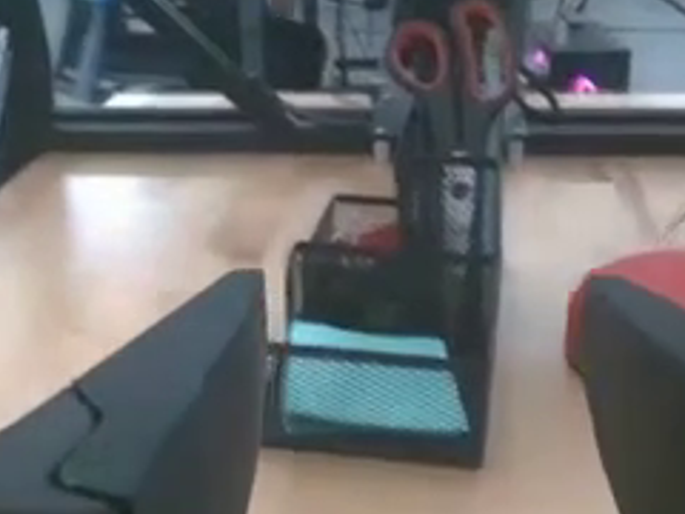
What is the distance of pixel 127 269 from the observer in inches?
22.74

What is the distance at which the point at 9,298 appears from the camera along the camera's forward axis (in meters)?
0.55

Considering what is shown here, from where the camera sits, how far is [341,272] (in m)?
0.48

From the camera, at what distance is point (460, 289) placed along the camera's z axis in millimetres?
472

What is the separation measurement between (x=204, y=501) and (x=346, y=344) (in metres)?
0.38

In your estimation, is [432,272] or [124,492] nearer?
[124,492]

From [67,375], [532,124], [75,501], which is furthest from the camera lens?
[532,124]

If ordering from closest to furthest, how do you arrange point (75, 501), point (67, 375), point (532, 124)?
point (75, 501), point (67, 375), point (532, 124)

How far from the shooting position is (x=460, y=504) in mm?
377

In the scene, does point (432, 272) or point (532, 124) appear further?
point (532, 124)

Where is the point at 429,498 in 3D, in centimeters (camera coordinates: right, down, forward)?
(3.5, 9.5, 37.9)

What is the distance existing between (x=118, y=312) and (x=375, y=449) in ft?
0.64

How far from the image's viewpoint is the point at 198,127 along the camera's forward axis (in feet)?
2.59

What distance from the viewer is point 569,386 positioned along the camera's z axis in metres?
0.45

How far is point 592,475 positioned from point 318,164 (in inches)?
15.91

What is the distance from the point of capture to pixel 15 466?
0.06 metres

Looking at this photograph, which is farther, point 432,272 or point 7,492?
point 432,272

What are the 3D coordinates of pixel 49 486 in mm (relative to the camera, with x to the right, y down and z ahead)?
(-19, 15, 62)

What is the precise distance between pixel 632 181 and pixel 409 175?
0.29m

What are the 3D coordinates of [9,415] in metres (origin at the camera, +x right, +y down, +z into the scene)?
(-0.154, 0.073, 0.436)

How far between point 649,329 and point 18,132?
2.455 ft

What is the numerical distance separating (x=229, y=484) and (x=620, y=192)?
2.030 feet

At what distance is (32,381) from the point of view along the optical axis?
1.522 ft
